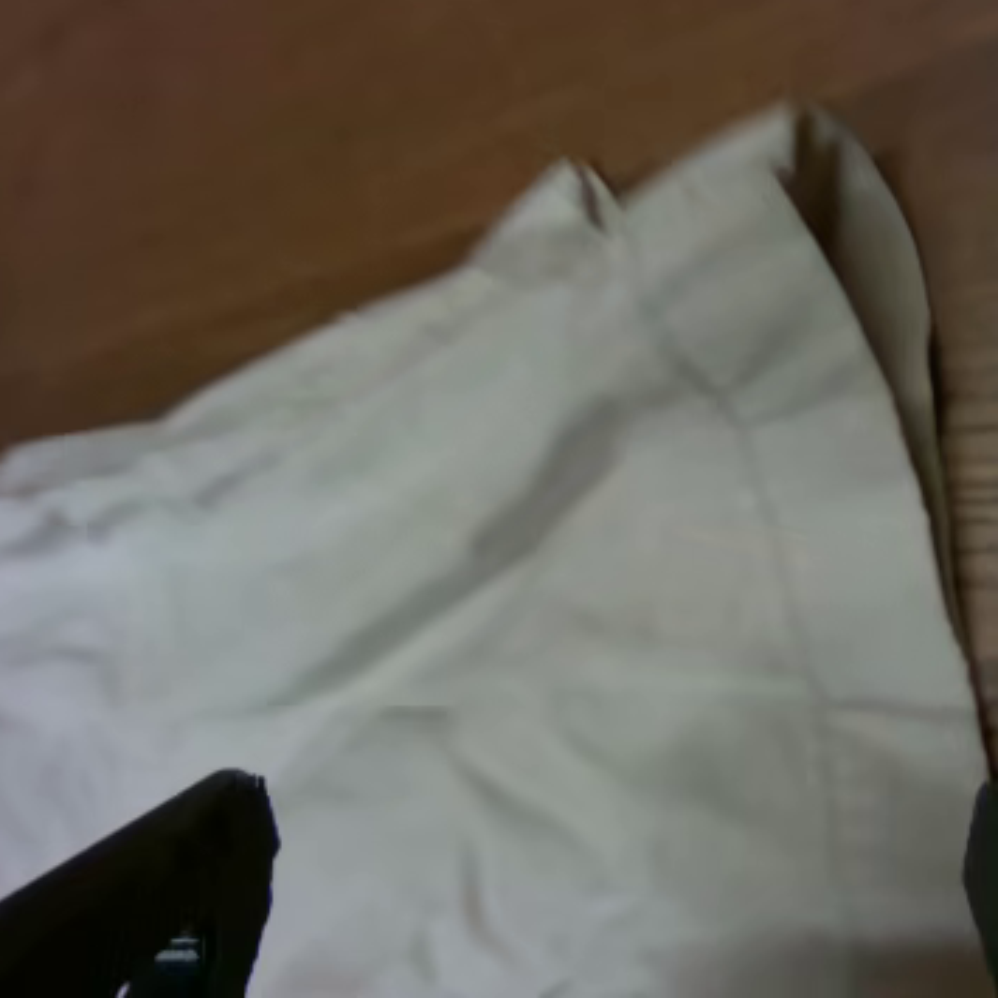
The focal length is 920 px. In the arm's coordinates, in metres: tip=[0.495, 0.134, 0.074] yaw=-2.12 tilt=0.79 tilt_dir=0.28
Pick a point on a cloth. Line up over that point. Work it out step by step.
Cloth: at (493, 577)
Spot straight below the gripper: (899, 713)
Gap right in the image: about -0.089 m
Gap up in the image: about 0.023 m
Image right, in the arm's axes = (cos(yaw), sin(yaw)) = (cos(-2.12), sin(-2.12)) = (-0.522, -0.853)
Image up, in the arm's axes = (-sin(yaw), cos(yaw)) = (0.853, -0.522)
Move = gap right * image right + gap up * image up = -0.089 * (-0.522, -0.853) + 0.023 * (0.853, -0.522) = (0.066, 0.064) m
Goal = tip + move = (0.495, 0.134) + (0.066, 0.064) = (0.561, 0.198) m
Distance to move = sqrt(0.066^2 + 0.064^2) = 0.092 m
Lined up to begin with (within 0.02 m)? 0.092 >= 0.02, so no
